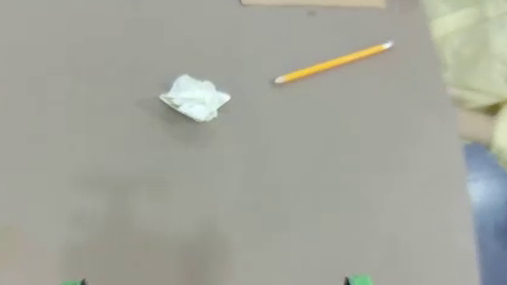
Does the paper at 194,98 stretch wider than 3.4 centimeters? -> yes
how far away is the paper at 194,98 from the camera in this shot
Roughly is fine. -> around 46 centimeters
